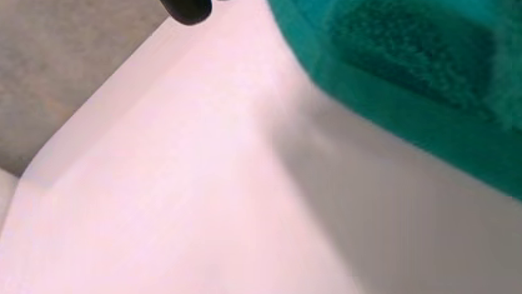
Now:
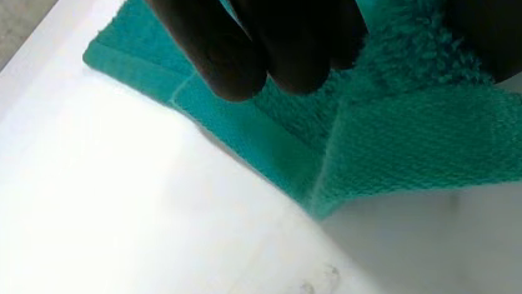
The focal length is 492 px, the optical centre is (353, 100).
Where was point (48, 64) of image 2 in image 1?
[175, 63]
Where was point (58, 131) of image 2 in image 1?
[177, 154]
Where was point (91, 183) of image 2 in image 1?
[208, 243]
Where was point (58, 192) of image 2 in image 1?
[168, 237]
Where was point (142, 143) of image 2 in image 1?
[277, 213]
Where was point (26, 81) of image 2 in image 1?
[152, 77]
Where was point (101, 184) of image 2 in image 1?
[220, 251]
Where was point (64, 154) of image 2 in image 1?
[180, 188]
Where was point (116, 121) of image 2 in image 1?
[245, 168]
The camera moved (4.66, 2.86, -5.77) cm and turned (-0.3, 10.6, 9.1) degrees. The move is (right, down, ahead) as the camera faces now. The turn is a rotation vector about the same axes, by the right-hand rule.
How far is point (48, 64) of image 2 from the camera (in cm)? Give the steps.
In image 1: (175, 63)
Lens distortion: small
With the camera's turn undone = (175, 63) rotated by (0.3, -10.6, -9.1) degrees = (59, 96)
Disparity in y = 96 - 64 = 32 px
Pixels from centre = 96 - 100 = -4 px
Depth = (focal length * move down - pixels from centre * move ahead) / disparity = (492 * 2.86 - (-4) * (-5.77)) / 32 = (1407.12 - 23.08) / 32 = 1384.04 / 32 = 43.3 cm
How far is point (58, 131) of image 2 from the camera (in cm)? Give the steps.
In image 1: (177, 154)
Lens distortion: small
With the camera's turn undone = (177, 154) rotated by (0.3, -10.6, -9.1) degrees = (78, 193)
Disparity in y = 193 - 131 = 62 px
Pixels from centre = 193 - 100 = 93 px
Depth = (focal length * move down - pixels from centre * move ahead) / disparity = (492 * 2.86 - 93 * (-5.77)) / 62 = (1407.12 - (-536.61)) / 62 = 1943.73 / 62 = 31.4 cm
